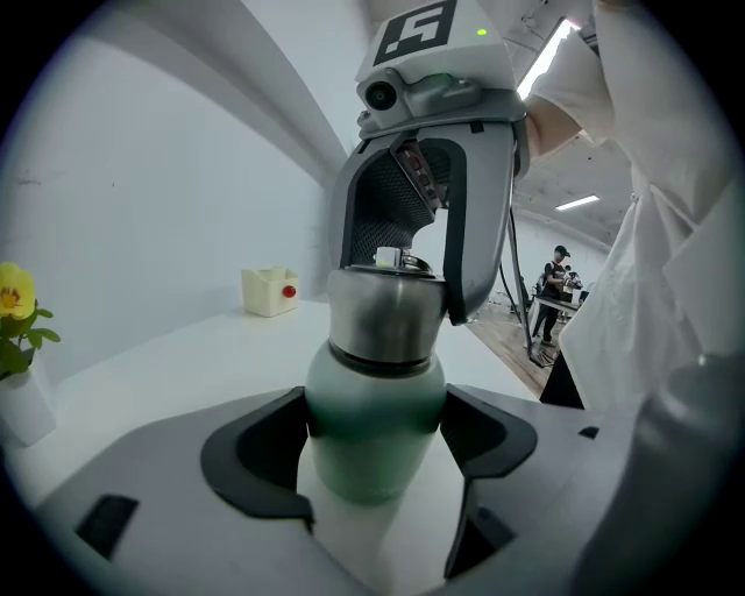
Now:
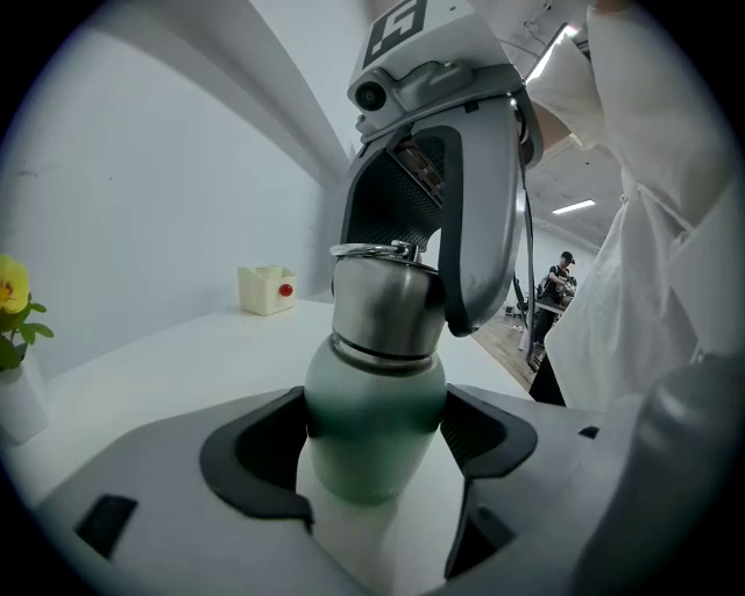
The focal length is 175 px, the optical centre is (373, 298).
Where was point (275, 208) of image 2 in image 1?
[276, 210]
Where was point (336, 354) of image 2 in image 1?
[335, 357]
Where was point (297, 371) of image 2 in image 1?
[299, 371]
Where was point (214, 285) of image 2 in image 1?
[218, 288]
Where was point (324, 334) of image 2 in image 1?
[323, 337]
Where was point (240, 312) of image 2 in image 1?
[243, 314]
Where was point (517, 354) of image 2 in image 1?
[521, 352]
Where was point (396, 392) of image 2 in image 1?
[390, 393]
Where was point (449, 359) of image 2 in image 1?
[449, 358]
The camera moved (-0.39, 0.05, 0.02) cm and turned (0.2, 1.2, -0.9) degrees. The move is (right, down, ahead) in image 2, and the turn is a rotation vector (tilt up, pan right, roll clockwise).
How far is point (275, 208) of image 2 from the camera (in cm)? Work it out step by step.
In image 1: (276, 210)
Lens distortion: too large to triangulate
Depth by eye ≈ 63.2 cm
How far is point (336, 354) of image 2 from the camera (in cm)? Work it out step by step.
In image 1: (335, 357)
Lens distortion: small
Without the rotation = (335, 357) rotated by (-0.2, -1.2, 0.9) degrees = (330, 357)
Parallax in x = 330 - 336 = -6 px, too small to triangulate
Depth by eye ≈ 8.2 cm
